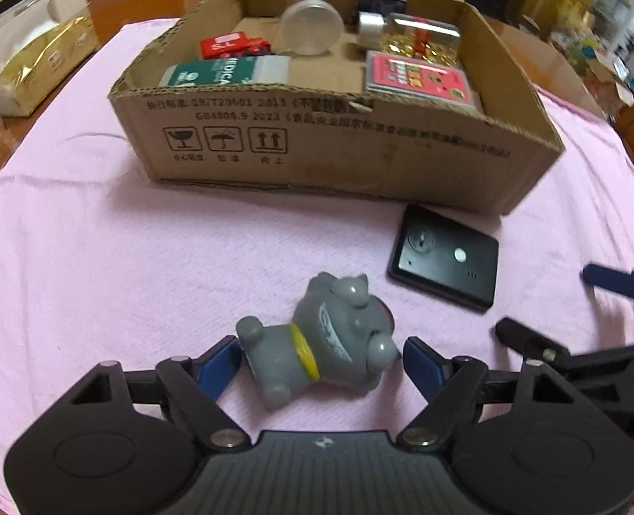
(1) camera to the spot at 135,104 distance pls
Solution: Maybe 135 mm.
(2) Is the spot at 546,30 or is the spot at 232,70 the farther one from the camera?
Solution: the spot at 546,30
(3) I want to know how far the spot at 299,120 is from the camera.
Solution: Maybe 147 mm.
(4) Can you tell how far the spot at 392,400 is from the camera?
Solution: The depth is 153 mm.
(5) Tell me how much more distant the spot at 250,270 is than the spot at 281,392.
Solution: 60 mm, approximately.
